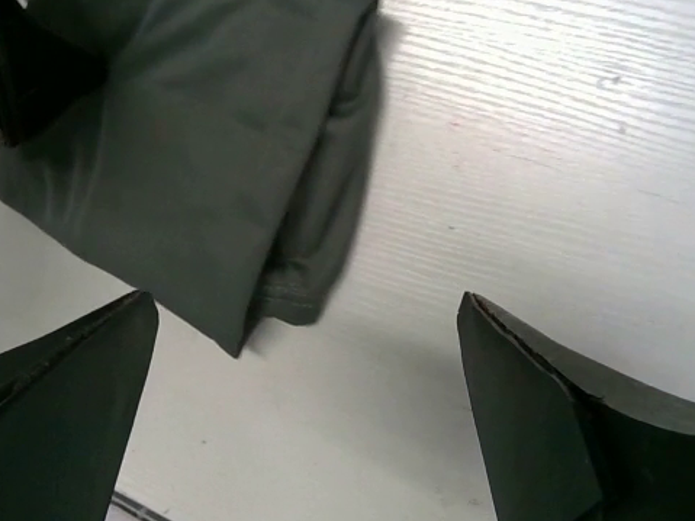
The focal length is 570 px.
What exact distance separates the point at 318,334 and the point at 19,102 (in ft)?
0.661

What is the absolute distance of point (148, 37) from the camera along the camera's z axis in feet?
1.046

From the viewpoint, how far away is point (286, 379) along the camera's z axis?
0.341 metres

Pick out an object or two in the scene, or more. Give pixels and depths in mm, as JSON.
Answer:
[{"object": "folded tee", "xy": [184, 134], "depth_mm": 324}]

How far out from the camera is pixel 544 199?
0.911 feet

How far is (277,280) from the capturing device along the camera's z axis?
0.318 meters

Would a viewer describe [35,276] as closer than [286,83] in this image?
No

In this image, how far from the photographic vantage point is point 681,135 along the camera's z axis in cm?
25.4

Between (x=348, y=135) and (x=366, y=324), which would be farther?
(x=366, y=324)

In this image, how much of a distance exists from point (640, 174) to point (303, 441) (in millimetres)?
233

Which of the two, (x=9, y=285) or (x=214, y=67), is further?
(x=9, y=285)

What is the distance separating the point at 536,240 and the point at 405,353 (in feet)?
0.301

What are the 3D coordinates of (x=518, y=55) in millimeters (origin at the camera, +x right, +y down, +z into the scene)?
(82, -98, 271)

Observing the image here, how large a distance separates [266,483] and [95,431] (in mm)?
267

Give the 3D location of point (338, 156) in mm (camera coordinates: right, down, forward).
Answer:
(-5, -54, 290)

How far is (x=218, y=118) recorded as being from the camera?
1.031ft

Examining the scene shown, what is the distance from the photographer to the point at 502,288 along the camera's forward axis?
0.954 feet

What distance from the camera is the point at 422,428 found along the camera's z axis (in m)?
0.317
